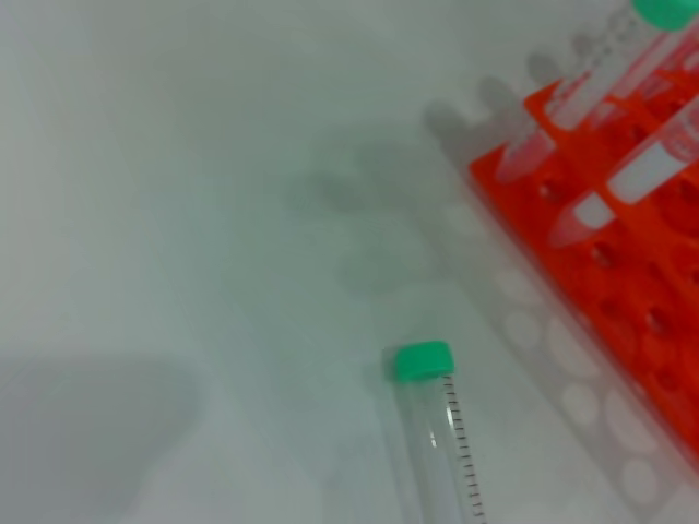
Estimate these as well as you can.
How wide should I open the fingers to get around the green cap located at (423, 360)?
13 millimetres
Looking at this picture, how long is the green cap located at (423, 360)?
20 millimetres
Estimate the distance between the camera and the green cap located at (423, 360).
232 millimetres
